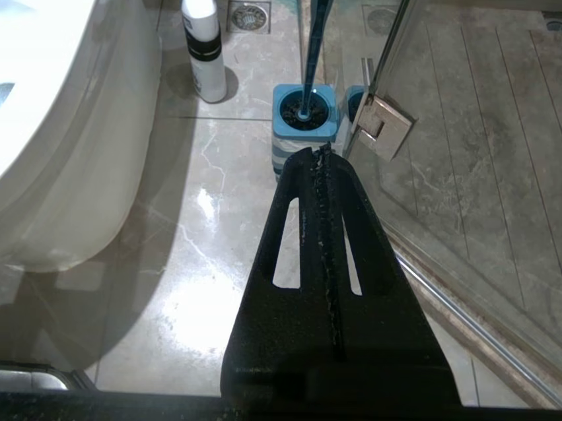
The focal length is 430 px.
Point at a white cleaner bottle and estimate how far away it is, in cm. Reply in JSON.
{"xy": [197, 0], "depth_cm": 65.1}
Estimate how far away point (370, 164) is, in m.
0.57
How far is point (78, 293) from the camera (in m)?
0.68
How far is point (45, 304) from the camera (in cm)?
67.0
